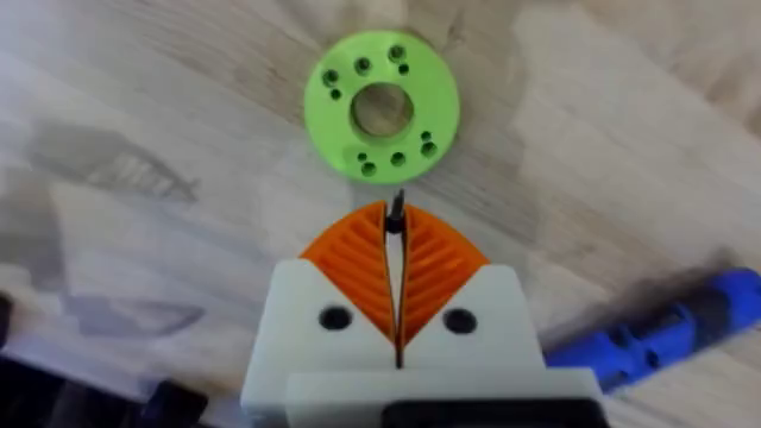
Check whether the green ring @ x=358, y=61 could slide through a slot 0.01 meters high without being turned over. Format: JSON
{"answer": false}
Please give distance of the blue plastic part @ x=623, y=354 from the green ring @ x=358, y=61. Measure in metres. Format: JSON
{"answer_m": 0.283}
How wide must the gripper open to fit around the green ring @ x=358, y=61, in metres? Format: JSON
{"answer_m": 0.091}
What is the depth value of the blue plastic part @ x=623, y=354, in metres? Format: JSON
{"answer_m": 0.324}
